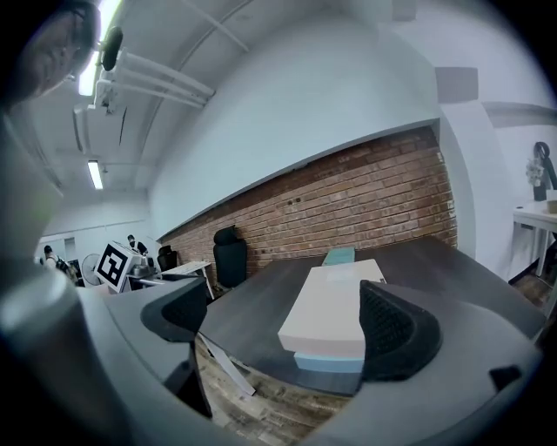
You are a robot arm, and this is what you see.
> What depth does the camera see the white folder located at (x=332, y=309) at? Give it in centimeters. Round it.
25 centimeters
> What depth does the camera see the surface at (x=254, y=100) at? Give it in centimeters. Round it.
91 centimeters
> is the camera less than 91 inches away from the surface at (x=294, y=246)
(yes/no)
yes
